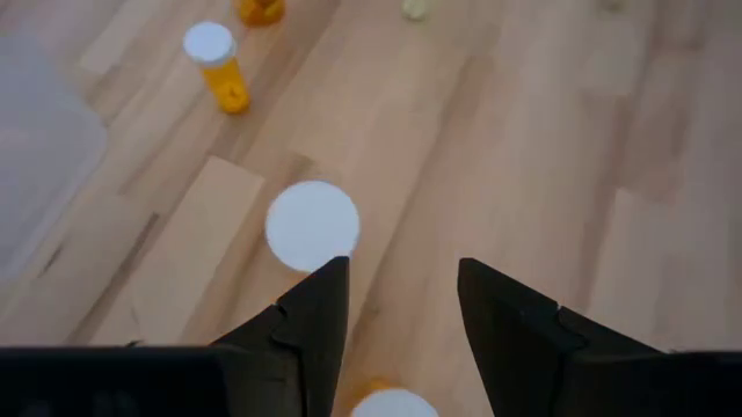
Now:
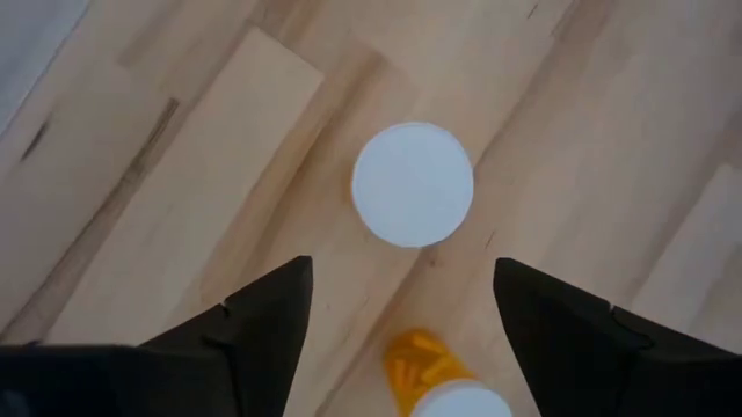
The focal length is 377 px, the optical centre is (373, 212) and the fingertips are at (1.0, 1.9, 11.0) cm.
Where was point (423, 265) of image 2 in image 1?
[368, 316]
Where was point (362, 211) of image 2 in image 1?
[283, 259]
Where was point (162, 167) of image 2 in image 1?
[145, 265]
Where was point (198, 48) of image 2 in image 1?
[173, 176]
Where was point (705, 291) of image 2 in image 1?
[648, 311]
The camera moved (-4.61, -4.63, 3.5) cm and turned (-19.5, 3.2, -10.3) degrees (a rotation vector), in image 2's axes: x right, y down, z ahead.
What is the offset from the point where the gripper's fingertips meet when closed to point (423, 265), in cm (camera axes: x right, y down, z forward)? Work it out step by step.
Same point in image 1: (368, 316)
Lens distortion: small
Corrected for the turn = (368, 316) rotated by (19.5, -3.2, 10.3) degrees = (341, 182)
Shift in y = 182 − 265 = -83 px
Pixels from centre = 182 − 212 = -30 px
Depth = (focal length × move down − pixels from centre × move ahead) ÷ shift = (377 × (-4.63) − (-30) × 3.5) ÷ (-83) = (-1745.51 − (-105)) ÷ (-83) = -1640.51 ÷ (-83) = 19.8 cm
Right of the camera = (x − centre x) × depth ÷ focal length = (423 − 373) × 19.8 ÷ 377 = 2.6 cm
Down from the camera = (y − centre y) × depth ÷ focal length = (265 − 212) × 19.8 ÷ 377 = 2.8 cm
Offset = (right, down, depth) − fingertips = (2.6, 2.8, 19.8) − (1.0, 1.9, 11.0) = (1.6, 0.9, 8.8) cm
Between the fingers? no
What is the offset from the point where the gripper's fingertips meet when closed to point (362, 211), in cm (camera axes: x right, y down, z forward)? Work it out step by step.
Same point in image 1: (283, 259)
Lens distortion: small
Corrected for the turn = (283, 259) rotated by (19.5, -3.2, 10.3) degrees = (263, 110)
Shift in y = 110 − 211 = -101 px
Pixels from centre = 110 − 212 = -102 px
Depth = (focal length × move down − pixels from centre × move ahead) ÷ shift = (377 × (-4.63) − (-102) × 3.5) ÷ (-101) = (-1745.51 − (-357)) ÷ (-101) = -1388.51 ÷ (-101) = 13.7 cm
Right of the camera = (x − centre x) × depth ÷ focal length = (362 − 373) × 13.7 ÷ 377 = -0.4 cm
Down from the camera = (y − centre y) × depth ÷ focal length = (211 − 212) × 13.7 ÷ 377 = 0.0 cm
Offset = (right, down, depth) − fingertips = (-0.4, 0.0, 13.7) − (1.0, 1.9, 11.0) = (-1.4, -1.9, 2.7) cm
Between the fingers? no
